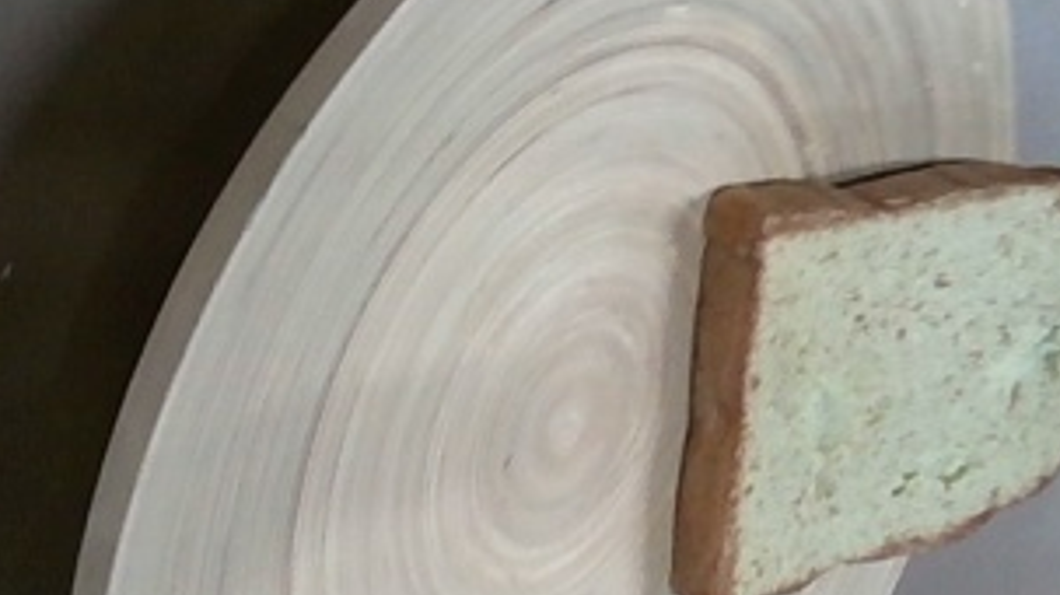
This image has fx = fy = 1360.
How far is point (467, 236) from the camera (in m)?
0.269
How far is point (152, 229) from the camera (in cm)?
23.3
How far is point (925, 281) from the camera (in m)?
0.346
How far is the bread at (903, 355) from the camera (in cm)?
37.8
